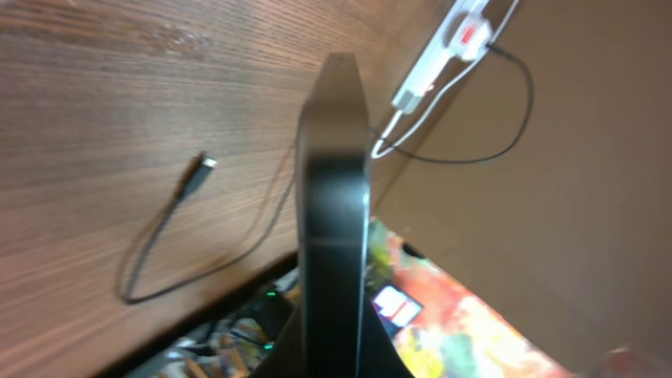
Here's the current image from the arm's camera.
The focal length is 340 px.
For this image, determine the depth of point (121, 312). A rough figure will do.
Close to 12 inches.
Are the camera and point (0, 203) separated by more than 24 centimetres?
no
